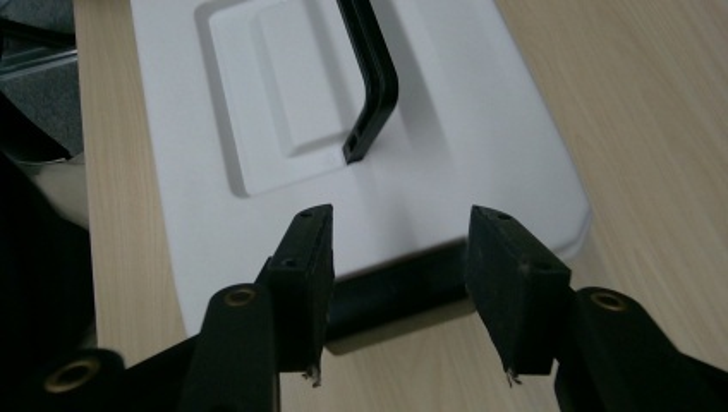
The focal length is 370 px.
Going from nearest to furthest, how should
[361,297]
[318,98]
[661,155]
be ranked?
[361,297]
[318,98]
[661,155]

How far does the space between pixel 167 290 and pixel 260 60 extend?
21.5 cm

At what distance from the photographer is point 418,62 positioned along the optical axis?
16.9 centimetres

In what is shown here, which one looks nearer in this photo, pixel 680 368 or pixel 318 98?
pixel 680 368

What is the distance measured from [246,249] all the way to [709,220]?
335 millimetres

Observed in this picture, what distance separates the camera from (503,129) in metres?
0.156

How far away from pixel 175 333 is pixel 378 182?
0.234 meters

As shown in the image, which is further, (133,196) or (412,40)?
(133,196)

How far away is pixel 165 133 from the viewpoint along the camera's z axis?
172 millimetres

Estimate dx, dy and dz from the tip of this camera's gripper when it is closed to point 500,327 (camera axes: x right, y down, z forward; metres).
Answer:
(0.021, 0.019, -0.033)

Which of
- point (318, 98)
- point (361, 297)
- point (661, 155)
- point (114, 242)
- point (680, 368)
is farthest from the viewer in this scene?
point (114, 242)

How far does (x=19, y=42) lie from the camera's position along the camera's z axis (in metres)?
1.166

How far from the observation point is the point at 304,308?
0.073 metres

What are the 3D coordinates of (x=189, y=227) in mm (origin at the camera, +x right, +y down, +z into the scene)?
(-74, 9, 159)

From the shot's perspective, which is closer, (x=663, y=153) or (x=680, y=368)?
(x=680, y=368)

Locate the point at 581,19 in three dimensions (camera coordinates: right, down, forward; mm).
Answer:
(193, -166, 329)

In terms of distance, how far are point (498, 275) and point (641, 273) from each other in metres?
0.264

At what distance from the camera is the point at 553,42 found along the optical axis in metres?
0.326

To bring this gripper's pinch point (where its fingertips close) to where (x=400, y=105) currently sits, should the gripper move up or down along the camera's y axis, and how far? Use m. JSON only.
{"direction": "up", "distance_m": 0.051}

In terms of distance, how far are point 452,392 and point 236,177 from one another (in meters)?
0.214

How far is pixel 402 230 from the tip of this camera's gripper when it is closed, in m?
0.039

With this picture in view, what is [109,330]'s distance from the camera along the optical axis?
29.8cm

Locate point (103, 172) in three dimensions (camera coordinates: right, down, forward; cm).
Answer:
(-23.5, -3.0, 33.5)

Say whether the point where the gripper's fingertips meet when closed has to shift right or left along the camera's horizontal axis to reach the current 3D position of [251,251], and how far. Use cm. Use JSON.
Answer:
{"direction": "left", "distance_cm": 5.5}

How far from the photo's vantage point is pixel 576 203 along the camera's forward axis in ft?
0.482

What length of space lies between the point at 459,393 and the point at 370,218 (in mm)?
184

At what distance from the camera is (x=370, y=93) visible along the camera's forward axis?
0.127 meters
